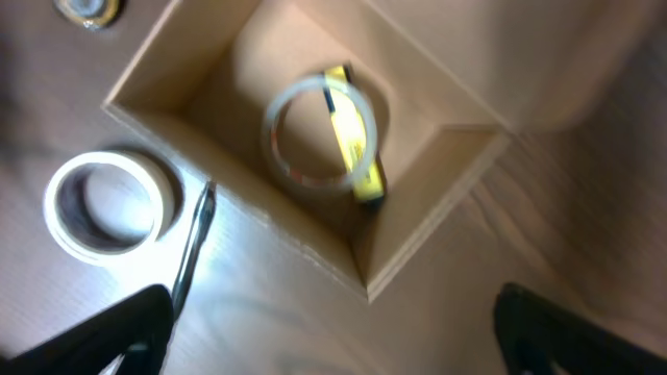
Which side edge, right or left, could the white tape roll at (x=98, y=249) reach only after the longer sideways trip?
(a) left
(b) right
(b)
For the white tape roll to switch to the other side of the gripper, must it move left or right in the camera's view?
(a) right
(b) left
(a)
